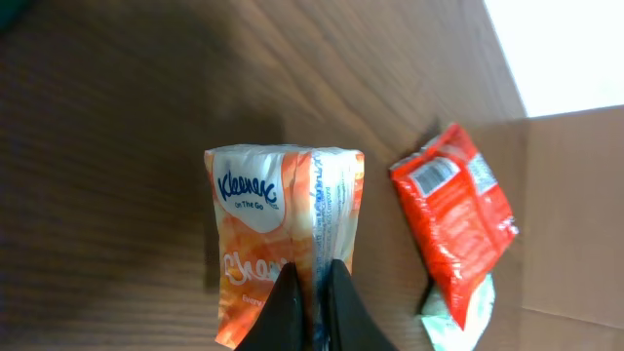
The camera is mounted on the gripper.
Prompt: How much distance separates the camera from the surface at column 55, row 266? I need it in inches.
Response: 3.9 in

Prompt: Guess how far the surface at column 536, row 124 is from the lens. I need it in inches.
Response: 26.4 in

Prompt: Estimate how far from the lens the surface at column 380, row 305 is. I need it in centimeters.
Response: 23.5 cm

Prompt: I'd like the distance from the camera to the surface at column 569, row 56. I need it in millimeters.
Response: 538 mm

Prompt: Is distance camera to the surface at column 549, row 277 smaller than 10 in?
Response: no

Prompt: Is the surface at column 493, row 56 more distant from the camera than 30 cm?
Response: yes

